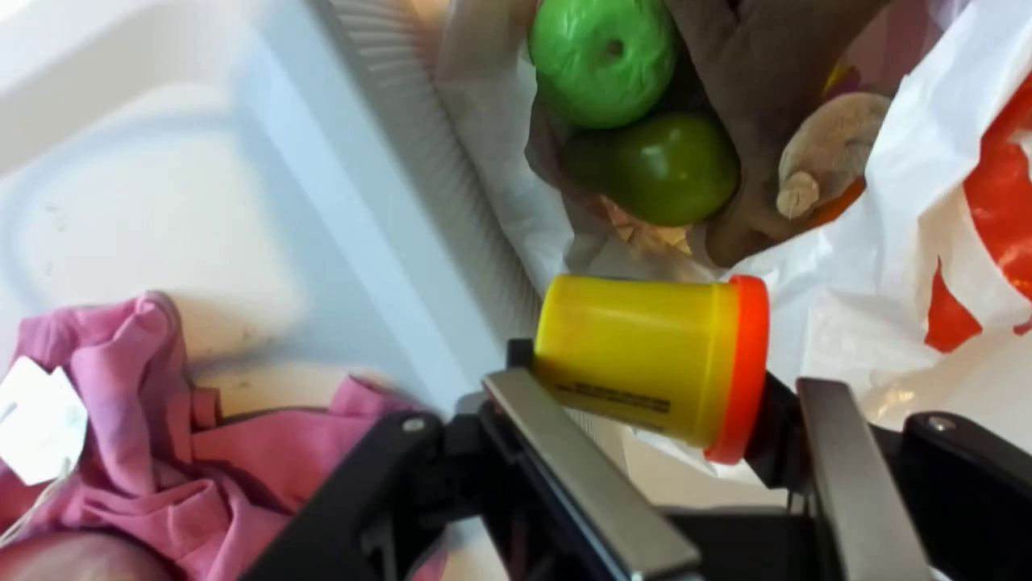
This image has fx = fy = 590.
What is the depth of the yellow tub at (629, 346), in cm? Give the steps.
Physical span: about 5.2 cm
Edge pixels: (535, 356), (766, 372)
Apparent span = sqrt((766 - 535)^2 + (372 - 356)^2) = 232 px
Depth = focal length * physical span / apparent span = 590 * 5.2 / 232 = 13.2 cm
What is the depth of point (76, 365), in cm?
21.5
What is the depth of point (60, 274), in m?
0.232
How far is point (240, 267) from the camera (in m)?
0.232
